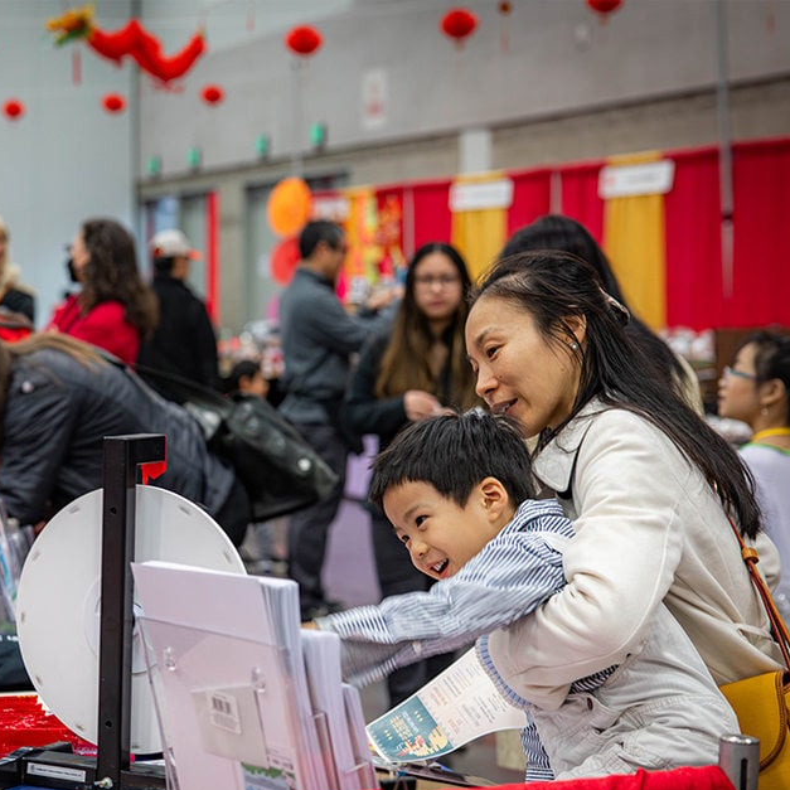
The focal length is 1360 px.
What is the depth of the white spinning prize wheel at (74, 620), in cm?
160.8
